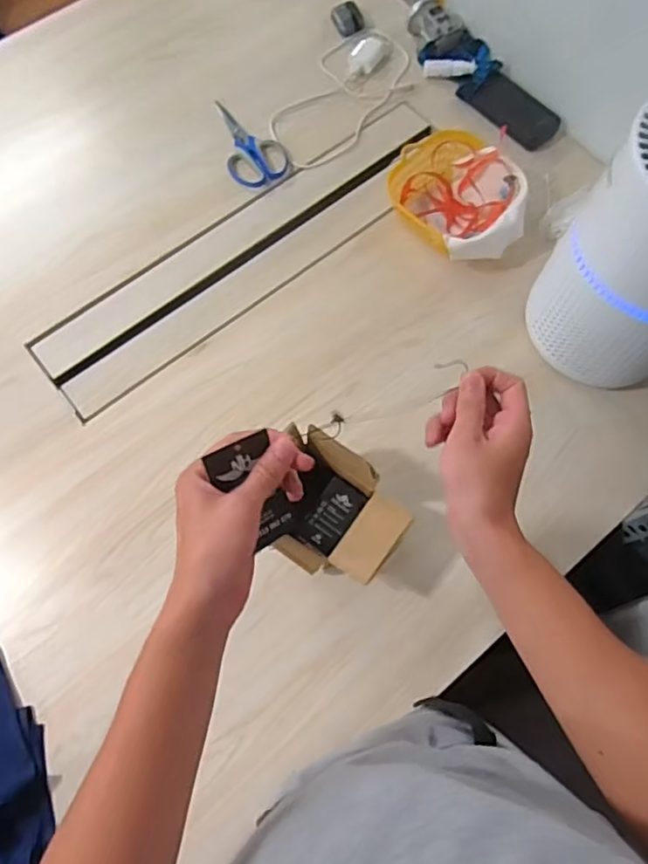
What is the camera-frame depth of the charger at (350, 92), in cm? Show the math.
Edge pixels: (292, 166), (408, 52)
Real size across the line of sight ≈ 26.2 cm
Apparent size = √((408 - 292)² + (166 - 52)²) = 163 px
Focal length ≈ 600 px
Depth = focal length · real size / apparent size = 600 · 26.2 / 163 = 96.4 cm
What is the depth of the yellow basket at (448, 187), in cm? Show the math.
Edge pixels: (388, 194), (527, 194)
Real size across the line of sight ≈ 19.8 cm
Apparent size = 527 - 388 = 139 px
Depth = focal length · real size / apparent size = 600 · 19.8 / 139 = 85.5 cm
